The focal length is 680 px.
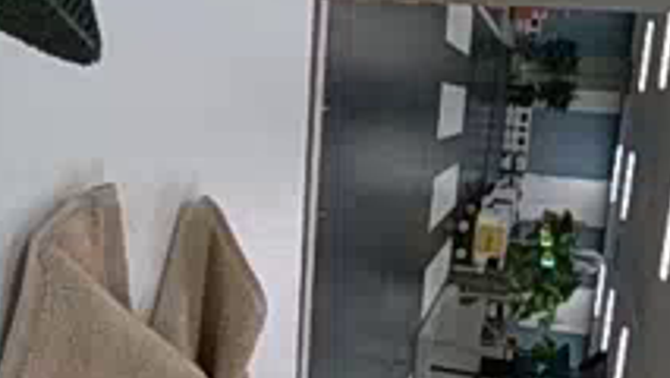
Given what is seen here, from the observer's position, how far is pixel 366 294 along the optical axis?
454.7 centimetres

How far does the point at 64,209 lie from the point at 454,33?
704.9cm

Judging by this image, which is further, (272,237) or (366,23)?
(366,23)

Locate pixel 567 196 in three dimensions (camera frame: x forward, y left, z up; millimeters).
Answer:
(9853, -3422, -119)

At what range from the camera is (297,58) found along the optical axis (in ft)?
1.982

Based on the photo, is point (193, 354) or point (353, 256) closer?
point (193, 354)

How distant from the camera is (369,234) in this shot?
4.449 meters

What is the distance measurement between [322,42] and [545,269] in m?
6.912

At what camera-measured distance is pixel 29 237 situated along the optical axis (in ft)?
1.013

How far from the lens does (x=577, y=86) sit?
32.382 feet

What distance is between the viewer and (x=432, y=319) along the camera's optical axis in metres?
7.323

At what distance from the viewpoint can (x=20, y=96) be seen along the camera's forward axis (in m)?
0.296

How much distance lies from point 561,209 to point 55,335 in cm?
1019.3

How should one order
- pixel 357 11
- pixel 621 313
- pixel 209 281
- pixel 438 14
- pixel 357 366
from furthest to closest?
pixel 621 313 > pixel 438 14 > pixel 357 366 > pixel 357 11 > pixel 209 281

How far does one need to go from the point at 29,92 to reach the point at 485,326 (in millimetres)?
9367

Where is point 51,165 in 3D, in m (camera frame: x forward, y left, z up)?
(0.317, 0.129, 0.010)

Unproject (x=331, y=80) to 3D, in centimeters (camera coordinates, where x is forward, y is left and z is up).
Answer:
(335.7, 1.0, 52.3)

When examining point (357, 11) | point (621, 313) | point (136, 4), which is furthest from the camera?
point (621, 313)

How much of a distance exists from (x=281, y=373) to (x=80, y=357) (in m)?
0.314

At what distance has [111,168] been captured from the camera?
14.21 inches

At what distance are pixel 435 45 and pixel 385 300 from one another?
244.8cm

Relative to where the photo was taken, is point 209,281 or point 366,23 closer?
point 209,281

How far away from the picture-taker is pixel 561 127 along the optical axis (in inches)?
387.50
